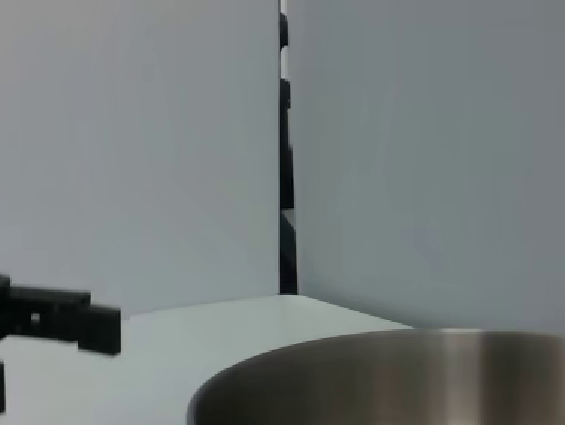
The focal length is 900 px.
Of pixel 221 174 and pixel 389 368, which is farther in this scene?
pixel 221 174

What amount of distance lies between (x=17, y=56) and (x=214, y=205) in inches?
10.01

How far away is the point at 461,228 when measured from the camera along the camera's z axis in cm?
78.0

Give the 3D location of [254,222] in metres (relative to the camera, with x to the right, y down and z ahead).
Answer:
(-0.031, 0.011, 0.998)

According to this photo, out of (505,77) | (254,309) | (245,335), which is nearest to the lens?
(505,77)

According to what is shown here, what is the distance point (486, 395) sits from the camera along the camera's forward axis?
0.41 m

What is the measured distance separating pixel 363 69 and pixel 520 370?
518 mm

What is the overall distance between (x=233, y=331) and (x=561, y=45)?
386 mm

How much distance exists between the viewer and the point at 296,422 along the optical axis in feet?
1.26

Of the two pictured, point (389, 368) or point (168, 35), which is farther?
point (168, 35)

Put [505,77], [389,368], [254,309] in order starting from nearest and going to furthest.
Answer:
1. [389,368]
2. [505,77]
3. [254,309]

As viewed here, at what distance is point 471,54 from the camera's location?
0.75 metres

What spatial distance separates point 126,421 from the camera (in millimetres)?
594

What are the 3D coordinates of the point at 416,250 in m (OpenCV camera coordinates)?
(0.124, 0.035, 0.839)

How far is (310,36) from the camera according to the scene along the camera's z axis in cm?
96.8

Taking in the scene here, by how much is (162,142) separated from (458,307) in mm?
344

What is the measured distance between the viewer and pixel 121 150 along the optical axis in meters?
0.90

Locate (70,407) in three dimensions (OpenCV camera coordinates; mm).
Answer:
(-148, 136, 625)

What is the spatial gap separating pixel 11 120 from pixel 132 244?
174mm

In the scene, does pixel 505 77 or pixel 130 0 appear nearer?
pixel 505 77

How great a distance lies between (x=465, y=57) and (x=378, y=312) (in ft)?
0.91

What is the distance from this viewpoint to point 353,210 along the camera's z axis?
0.93 metres

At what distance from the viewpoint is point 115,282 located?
3.022 feet
